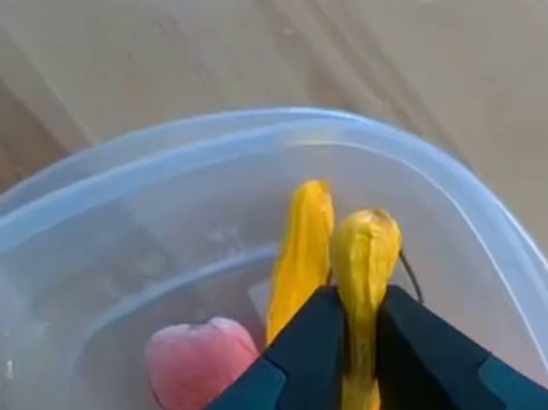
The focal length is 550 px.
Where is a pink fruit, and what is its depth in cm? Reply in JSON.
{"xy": [201, 356], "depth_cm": 13.7}
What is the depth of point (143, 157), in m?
0.160
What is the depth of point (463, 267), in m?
0.162
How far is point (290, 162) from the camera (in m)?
0.161
